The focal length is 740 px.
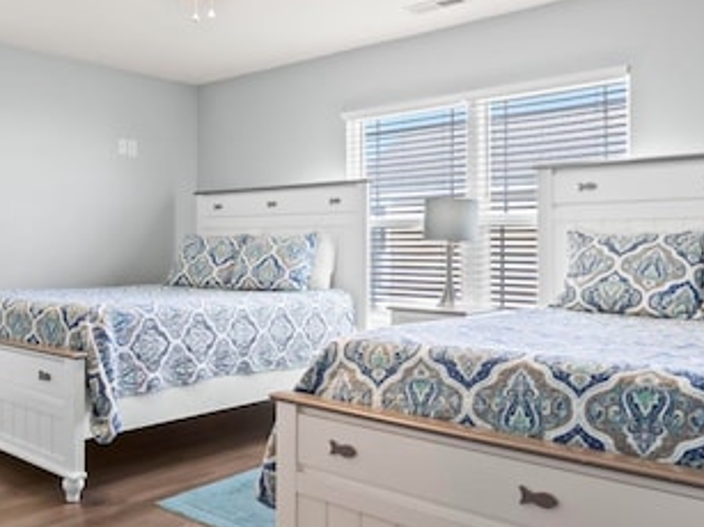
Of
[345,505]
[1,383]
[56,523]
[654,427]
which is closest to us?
[654,427]

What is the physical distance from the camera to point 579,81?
4.08m

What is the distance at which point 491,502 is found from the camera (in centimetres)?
186

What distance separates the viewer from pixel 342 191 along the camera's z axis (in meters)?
4.82

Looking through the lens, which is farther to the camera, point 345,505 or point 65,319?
point 65,319

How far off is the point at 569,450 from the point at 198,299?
2.45m

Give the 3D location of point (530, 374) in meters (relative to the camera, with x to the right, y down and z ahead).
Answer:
(0.42, 0.27, 1.88)

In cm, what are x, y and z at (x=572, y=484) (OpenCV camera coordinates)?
(48, 49, 175)

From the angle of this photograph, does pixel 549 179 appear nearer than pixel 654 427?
No

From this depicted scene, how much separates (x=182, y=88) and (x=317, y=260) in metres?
2.09

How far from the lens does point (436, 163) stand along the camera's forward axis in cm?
465

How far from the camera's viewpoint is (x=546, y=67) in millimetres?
4187

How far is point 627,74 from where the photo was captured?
13.0 ft

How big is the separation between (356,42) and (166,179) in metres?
1.91

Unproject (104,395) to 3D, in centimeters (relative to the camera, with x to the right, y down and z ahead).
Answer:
(-106, 56, 304)

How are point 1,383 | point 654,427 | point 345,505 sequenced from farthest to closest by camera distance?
1. point 1,383
2. point 345,505
3. point 654,427

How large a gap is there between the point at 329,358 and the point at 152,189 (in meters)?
3.71

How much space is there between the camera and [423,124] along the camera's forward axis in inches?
185

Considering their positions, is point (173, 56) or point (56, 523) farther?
point (173, 56)

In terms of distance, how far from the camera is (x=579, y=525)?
5.72 feet

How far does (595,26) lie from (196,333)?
2608 mm

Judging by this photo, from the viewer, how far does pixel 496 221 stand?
14.5ft

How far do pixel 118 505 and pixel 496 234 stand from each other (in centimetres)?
259
